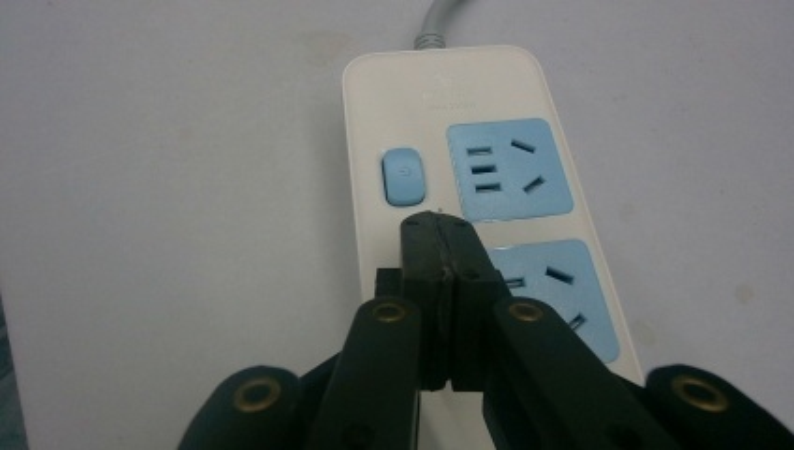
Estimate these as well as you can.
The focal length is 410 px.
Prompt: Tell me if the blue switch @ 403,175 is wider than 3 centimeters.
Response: no

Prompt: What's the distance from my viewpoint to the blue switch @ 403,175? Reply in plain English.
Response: In this image, the depth of the blue switch @ 403,175 is roughly 12.0 centimeters.

